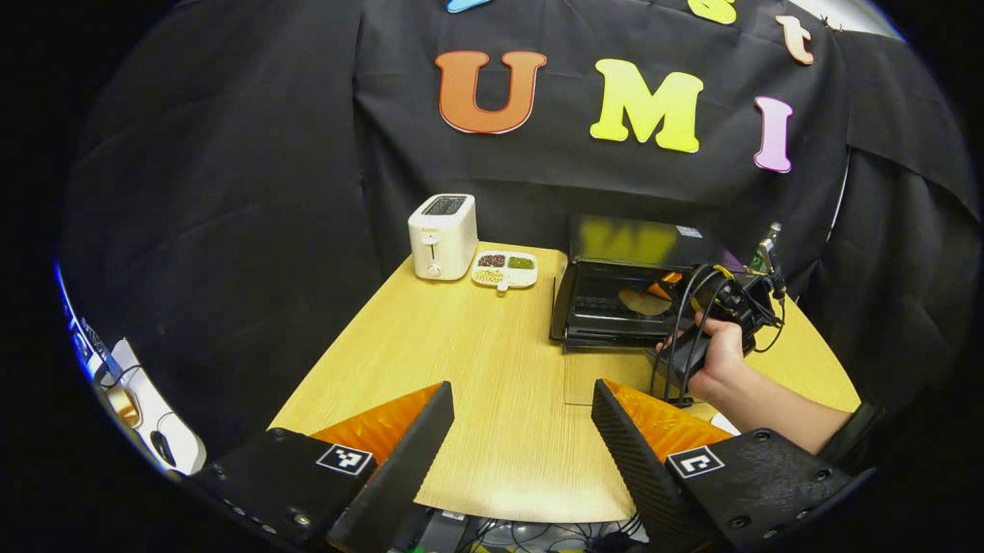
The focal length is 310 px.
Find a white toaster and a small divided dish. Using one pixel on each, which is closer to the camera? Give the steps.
White toaster: at (442, 235), depth ≈ 57.0 cm
Small divided dish: at (504, 268), depth ≈ 66.9 cm
Compare the depths: 57.0 < 66.9
Closer to the camera: white toaster
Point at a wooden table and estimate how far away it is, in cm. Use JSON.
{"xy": [457, 366], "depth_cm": 43.2}
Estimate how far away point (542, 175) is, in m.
0.802
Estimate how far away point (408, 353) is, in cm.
44.2
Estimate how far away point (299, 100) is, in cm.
46.0
